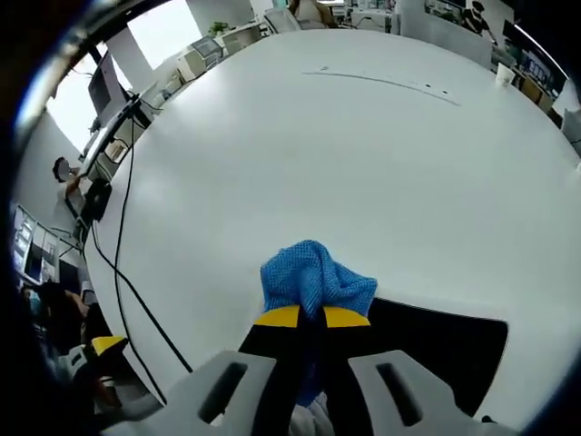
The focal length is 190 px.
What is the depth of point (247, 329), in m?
0.133
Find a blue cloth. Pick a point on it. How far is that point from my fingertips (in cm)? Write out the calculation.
Where the fingertips would meet: pixel (317, 298), depth ≈ 12.8 cm
Blue cloth: pixel (301, 276), depth ≈ 11.0 cm
Forward = object depth - fingertip depth = 11.0 - 12.8 = -1.8 cm
Right of the fingertips ≈ -1.1 cm
Down from the fingertips ≈ -2.2 cm
Distance = sqrt(forward^2 + right^2 + down^2) = sqrt((-1.8)^2 + (-1.1)^2 + (-2.2)^2) = 3.0 cm
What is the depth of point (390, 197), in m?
0.158
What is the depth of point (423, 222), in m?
0.142
